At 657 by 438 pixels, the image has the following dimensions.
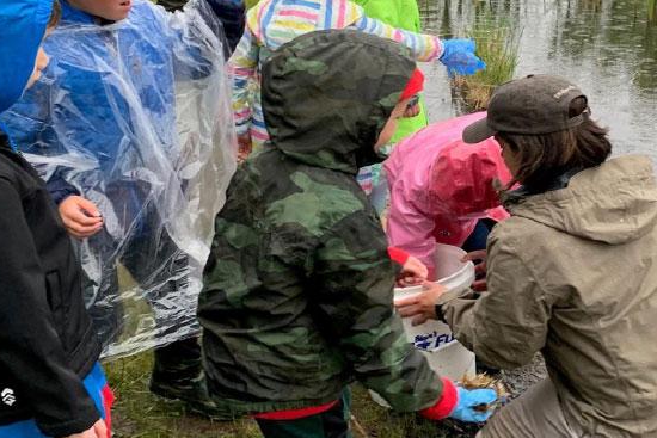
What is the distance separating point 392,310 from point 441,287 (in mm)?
699

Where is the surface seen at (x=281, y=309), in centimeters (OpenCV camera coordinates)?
(-9, 18, 207)

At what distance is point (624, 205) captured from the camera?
2446mm

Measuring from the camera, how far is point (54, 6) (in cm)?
240

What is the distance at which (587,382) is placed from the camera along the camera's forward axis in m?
2.57

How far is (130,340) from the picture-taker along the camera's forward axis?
2721 millimetres

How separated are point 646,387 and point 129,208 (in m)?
1.34

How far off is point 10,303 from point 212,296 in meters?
0.51

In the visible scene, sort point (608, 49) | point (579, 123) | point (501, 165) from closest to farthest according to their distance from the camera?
point (579, 123) → point (501, 165) → point (608, 49)

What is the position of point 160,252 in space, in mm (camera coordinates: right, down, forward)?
(-435, 87, 2739)

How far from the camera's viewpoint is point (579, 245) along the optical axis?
2.43 metres

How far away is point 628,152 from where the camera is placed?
15.8 ft

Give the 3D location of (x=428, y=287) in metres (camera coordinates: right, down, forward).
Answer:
(0.26, 0.18, 2.76)

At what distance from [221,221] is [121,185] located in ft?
1.73

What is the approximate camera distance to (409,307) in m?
2.76

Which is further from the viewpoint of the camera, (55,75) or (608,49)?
(608,49)

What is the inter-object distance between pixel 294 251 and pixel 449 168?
102 centimetres

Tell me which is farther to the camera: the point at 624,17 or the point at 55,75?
the point at 624,17

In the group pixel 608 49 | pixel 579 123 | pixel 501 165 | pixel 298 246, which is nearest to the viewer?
pixel 298 246

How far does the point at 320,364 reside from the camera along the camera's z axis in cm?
212

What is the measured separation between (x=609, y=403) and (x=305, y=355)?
88 cm

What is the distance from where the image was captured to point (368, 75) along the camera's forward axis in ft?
6.49

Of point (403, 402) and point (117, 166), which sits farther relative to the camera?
point (117, 166)
